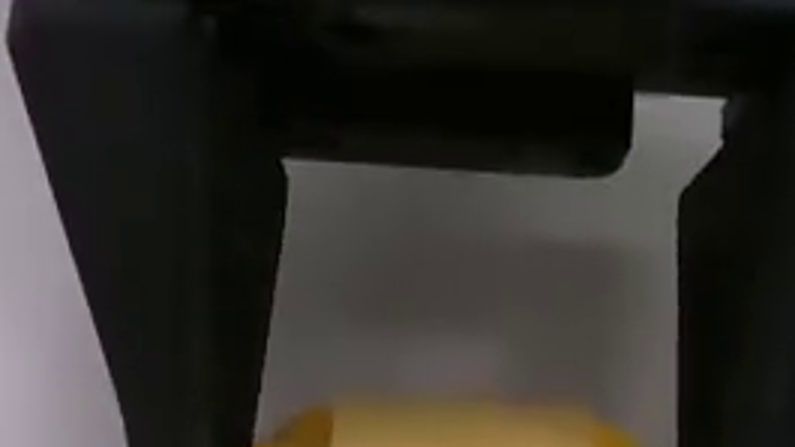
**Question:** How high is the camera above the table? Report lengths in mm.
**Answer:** About 161 mm

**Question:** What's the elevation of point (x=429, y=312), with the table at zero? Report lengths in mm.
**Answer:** About 0 mm

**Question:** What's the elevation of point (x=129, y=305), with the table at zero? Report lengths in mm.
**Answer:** About 58 mm

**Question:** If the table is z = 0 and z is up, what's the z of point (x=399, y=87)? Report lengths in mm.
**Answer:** About 48 mm

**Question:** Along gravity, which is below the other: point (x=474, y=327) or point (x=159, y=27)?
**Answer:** Point (x=474, y=327)

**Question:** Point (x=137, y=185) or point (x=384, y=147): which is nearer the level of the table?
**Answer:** Point (x=384, y=147)

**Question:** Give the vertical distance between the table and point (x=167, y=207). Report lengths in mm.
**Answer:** About 67 mm

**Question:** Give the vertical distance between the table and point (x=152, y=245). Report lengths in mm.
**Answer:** About 64 mm

